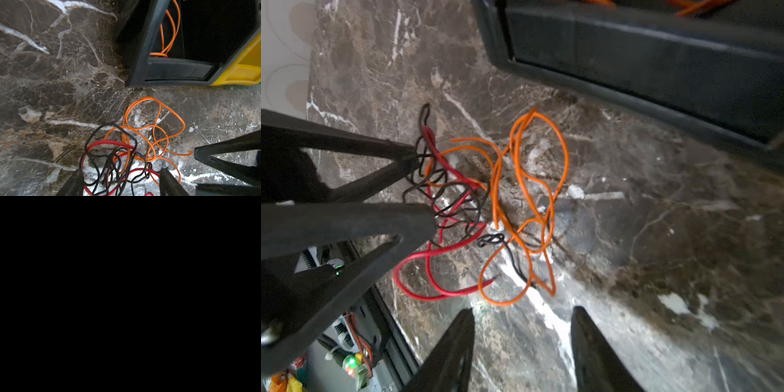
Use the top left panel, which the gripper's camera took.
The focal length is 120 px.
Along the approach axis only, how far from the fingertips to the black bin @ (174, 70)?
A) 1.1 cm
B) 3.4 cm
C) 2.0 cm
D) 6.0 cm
D
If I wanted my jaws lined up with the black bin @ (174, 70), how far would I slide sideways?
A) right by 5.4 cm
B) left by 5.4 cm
A
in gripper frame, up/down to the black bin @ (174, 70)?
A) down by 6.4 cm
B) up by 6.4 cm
B
